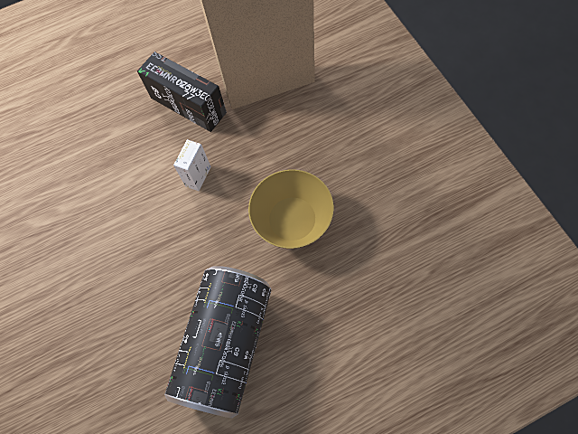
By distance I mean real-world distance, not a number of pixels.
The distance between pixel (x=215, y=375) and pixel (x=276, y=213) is 0.182 meters.
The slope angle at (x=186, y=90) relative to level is 1 deg.
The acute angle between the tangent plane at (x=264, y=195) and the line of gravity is 31 deg.
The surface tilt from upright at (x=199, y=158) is 1 deg.
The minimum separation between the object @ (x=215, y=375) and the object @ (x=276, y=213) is 0.037 meters.
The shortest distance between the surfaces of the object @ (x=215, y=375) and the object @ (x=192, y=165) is 0.103 meters.
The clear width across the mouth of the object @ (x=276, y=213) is 0.082 meters.
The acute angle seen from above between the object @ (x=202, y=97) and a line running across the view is 33 deg.
